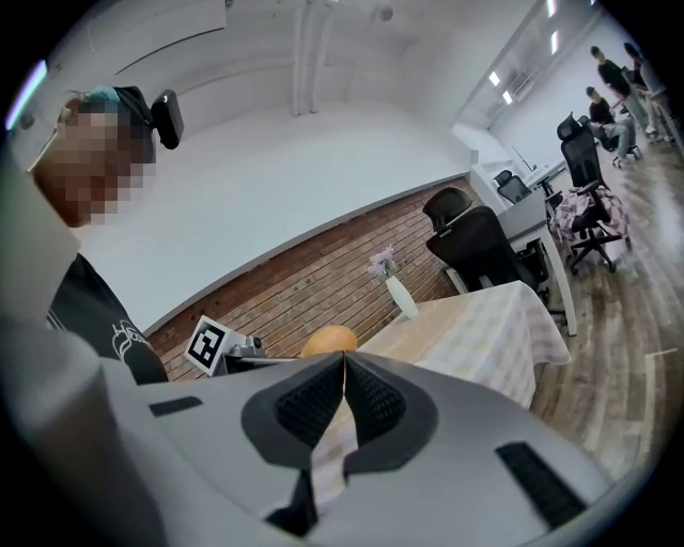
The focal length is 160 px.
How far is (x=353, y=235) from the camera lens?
1115mm

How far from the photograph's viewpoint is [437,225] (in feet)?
2.831

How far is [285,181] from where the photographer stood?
98.7 centimetres

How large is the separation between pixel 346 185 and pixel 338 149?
457 mm

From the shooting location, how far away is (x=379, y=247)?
113.3 centimetres

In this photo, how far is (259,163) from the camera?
98.5 cm

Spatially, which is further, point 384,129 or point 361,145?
point 384,129

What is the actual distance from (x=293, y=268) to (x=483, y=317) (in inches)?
36.80

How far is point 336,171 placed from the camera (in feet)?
3.613

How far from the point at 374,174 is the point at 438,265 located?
0.905 m

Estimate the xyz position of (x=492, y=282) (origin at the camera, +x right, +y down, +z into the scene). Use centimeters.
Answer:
(88.4, 6.3, 76.6)

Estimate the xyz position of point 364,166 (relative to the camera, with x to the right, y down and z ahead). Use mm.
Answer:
(169, -877, 1188)

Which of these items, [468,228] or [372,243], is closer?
[468,228]

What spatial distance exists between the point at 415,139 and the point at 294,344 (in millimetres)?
2466

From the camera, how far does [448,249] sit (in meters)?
0.921

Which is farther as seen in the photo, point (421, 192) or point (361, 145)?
point (421, 192)

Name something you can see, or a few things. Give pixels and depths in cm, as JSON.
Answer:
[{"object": "bun", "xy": [327, 342], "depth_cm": 19.2}]

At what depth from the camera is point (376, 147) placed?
1.316 m
